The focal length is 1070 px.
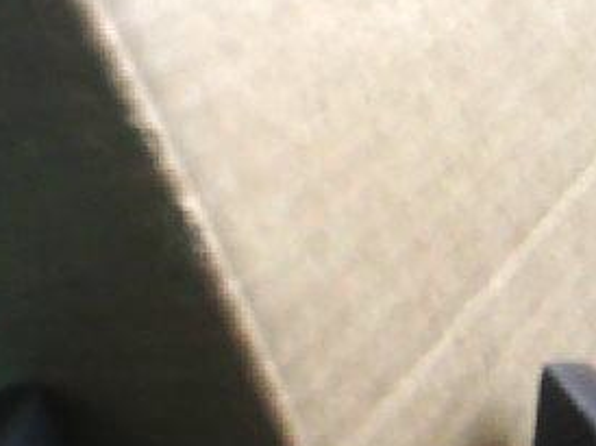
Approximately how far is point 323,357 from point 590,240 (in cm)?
7.8

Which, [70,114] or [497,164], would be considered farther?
[497,164]

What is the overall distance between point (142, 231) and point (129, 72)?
15 mm

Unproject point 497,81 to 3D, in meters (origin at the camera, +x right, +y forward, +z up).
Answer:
(0.029, 0.155, 0.021)

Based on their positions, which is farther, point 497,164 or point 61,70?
point 497,164

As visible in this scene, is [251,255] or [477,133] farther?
[477,133]

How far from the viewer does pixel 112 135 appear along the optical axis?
97mm

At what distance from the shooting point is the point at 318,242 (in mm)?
112

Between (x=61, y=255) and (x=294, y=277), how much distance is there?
0.077 ft

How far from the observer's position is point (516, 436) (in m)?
0.14

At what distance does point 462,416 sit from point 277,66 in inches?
1.84

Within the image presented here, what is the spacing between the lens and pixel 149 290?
103 mm

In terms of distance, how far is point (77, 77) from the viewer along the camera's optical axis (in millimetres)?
96

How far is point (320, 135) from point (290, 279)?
0.02 m

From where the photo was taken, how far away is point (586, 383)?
0.11 m

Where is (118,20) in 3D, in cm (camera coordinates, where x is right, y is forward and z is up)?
(-1.6, 9.4, 1.8)

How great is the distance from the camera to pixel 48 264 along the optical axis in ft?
0.36

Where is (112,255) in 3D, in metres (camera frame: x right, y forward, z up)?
(-0.018, 0.104, -0.003)

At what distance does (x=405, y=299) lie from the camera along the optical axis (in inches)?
4.83

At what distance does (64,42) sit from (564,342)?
0.09m

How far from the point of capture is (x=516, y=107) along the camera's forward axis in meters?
0.16
